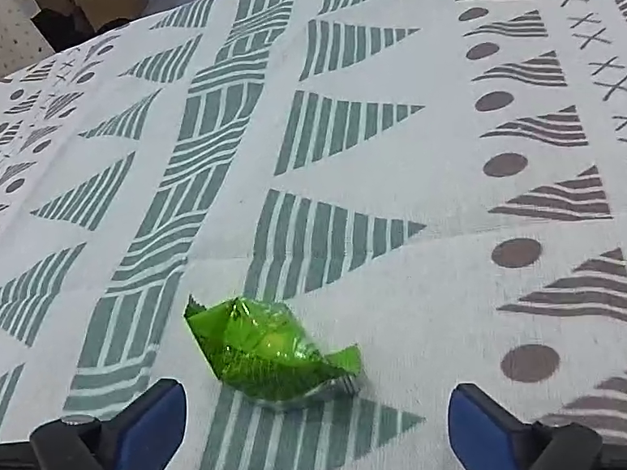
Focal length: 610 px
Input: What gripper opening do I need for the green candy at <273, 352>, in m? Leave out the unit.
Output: 0.031
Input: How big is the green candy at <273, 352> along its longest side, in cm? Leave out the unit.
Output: 6.1
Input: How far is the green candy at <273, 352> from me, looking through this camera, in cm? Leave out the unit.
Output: 17.9
